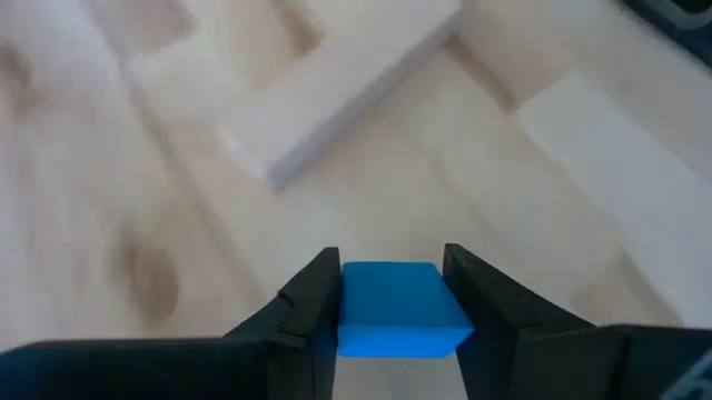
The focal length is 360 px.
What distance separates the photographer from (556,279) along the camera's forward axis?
0.131 metres

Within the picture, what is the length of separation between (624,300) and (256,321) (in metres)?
0.131

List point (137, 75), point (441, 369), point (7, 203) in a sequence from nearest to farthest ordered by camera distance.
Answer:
point (441, 369) < point (7, 203) < point (137, 75)

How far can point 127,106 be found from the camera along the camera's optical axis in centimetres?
16.2

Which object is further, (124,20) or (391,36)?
(124,20)

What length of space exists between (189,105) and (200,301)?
0.089 m

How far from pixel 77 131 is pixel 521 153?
0.632ft

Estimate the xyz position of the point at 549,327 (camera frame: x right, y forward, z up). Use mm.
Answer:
(32, 61, -21)

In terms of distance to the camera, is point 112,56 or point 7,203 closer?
point 7,203

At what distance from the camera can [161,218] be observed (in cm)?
14.0

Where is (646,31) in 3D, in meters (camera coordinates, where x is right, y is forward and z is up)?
(0.147, 0.182, 0.088)

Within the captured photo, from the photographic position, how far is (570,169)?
0.491 ft

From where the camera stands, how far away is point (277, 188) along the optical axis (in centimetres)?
14.5

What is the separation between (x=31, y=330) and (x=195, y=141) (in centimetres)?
8.8

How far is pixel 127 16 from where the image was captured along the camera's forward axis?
18.5 centimetres

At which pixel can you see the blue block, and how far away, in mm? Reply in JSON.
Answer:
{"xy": [397, 322], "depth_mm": 86}

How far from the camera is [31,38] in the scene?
0.585ft

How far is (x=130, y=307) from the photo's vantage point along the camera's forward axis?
126 millimetres
